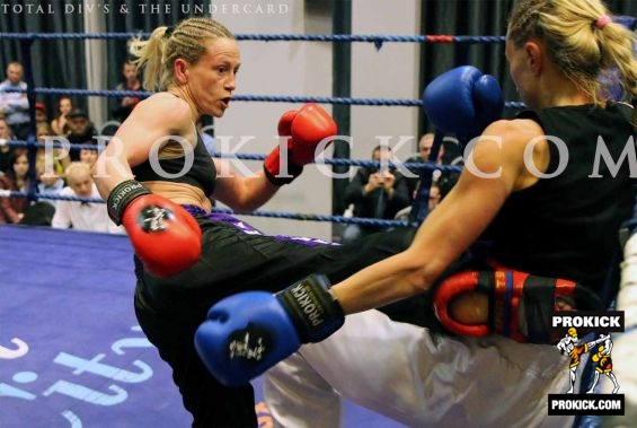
Q: what depth is the red boxing glove near (156,228) at
A rough figure will do. Tell me briefly.
A: Roughly 242 cm.
Q: Now find how far the blue boxing glove near (265,329) is from the black tank top near (569,200). A rough figure will do. Tell me briefly.
A: 66 cm
Q: the depth at the black tank top near (569,200)? A rough figure will do. Tell me briefly.
A: The depth is 227 cm.
